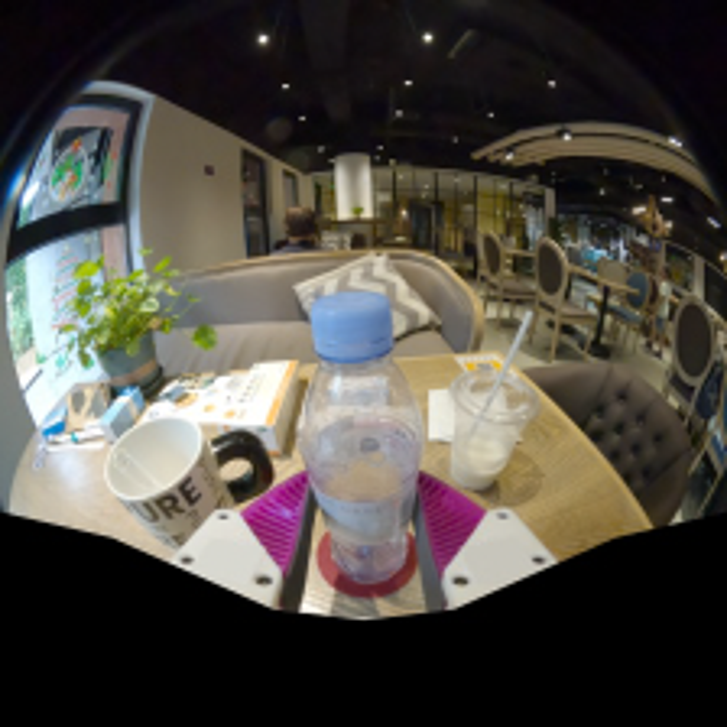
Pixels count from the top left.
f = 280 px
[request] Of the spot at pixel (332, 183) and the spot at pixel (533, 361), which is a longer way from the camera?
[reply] the spot at pixel (332, 183)
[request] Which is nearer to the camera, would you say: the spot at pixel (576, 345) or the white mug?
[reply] the white mug
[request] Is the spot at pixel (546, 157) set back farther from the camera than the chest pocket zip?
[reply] I don't see any chest pocket zip in this image.
